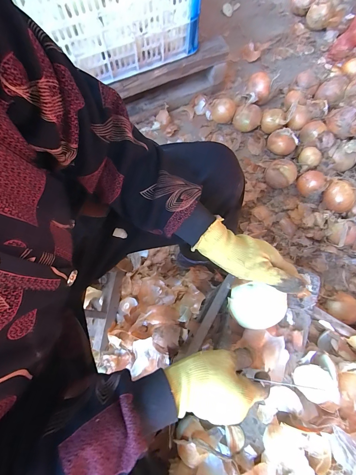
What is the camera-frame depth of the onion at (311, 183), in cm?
76.5
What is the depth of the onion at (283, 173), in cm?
77.7
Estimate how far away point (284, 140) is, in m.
0.78
